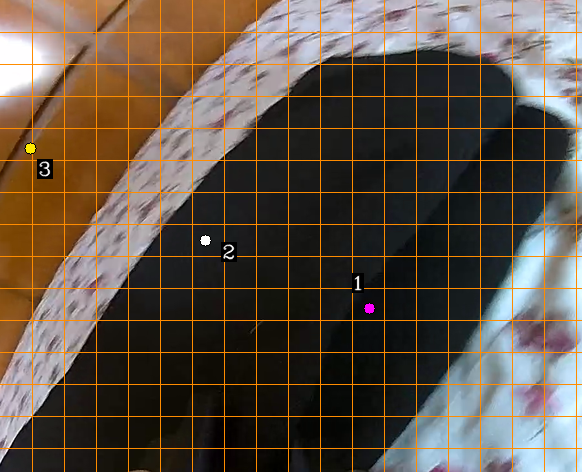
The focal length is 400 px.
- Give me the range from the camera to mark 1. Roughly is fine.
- 5 in
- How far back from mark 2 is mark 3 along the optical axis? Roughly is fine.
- 11 in
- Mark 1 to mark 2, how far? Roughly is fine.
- 4 in
